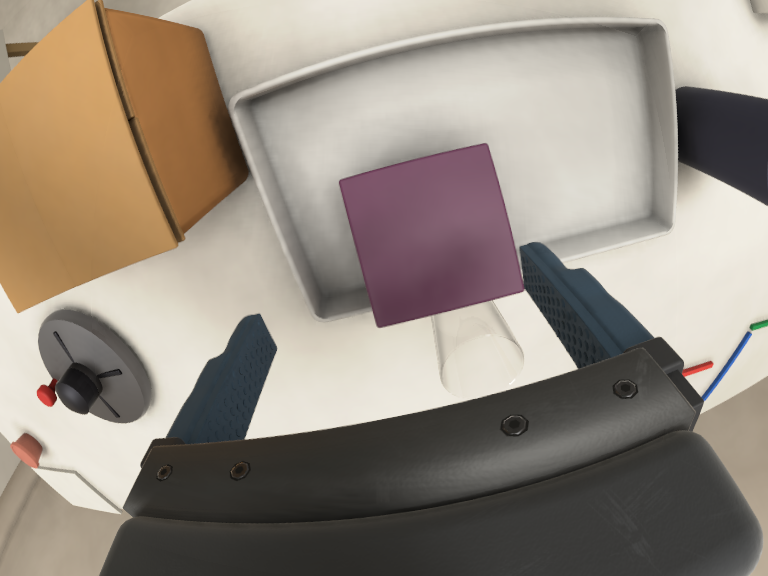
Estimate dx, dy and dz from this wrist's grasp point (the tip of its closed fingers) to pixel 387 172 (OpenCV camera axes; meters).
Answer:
(-0.001, -0.071, 0.052)

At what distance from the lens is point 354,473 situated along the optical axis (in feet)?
0.18

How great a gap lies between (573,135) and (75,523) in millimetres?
2130

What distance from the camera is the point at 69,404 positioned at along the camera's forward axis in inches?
12.09

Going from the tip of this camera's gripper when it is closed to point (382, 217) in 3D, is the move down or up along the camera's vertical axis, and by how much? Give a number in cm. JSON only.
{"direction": "up", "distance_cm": 4.5}

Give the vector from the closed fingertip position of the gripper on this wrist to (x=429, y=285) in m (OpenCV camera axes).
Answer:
(0.023, -0.007, 0.058)

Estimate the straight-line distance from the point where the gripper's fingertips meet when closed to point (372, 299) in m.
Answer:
0.06

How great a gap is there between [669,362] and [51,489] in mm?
2438

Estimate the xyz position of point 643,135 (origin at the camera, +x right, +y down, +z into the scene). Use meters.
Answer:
(0.221, -0.130, 0.245)

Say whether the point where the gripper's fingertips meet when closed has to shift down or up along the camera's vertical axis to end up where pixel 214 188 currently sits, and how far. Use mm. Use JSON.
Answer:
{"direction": "up", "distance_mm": 64}

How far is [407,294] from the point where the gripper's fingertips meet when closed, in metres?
0.06

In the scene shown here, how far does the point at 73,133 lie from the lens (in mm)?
122

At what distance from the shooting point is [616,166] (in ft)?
0.85

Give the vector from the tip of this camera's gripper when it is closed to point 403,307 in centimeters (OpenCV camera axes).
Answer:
(0.8, 0.6, 6.1)

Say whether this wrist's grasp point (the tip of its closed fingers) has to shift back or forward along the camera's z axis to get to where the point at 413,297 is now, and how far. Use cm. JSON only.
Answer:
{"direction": "forward", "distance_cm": 5.9}

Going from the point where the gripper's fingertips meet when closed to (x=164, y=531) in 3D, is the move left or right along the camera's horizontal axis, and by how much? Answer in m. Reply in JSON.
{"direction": "left", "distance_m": 0.043}

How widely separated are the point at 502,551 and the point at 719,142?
11.91 inches

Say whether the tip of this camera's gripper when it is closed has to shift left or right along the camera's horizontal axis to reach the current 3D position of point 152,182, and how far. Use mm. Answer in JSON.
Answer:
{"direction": "left", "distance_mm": 110}

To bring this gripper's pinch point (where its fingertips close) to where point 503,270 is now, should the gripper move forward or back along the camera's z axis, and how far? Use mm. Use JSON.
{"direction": "forward", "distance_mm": 53}

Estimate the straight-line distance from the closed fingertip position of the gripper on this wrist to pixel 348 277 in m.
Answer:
0.16
